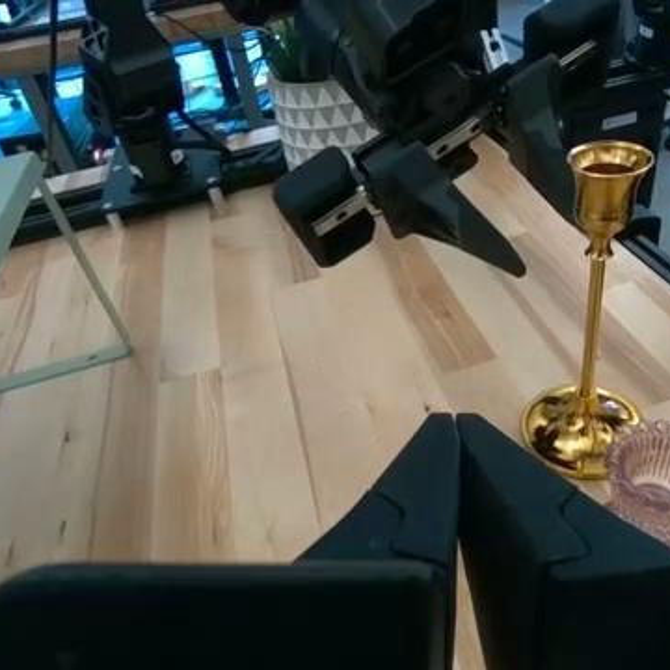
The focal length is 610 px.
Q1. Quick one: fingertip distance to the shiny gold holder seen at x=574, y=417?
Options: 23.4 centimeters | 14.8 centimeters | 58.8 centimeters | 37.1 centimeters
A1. 23.4 centimeters

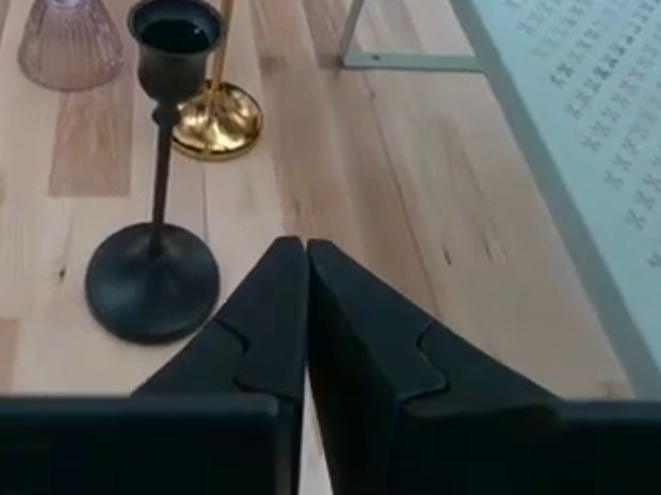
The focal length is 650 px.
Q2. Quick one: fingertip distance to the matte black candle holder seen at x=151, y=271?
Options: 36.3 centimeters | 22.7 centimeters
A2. 22.7 centimeters

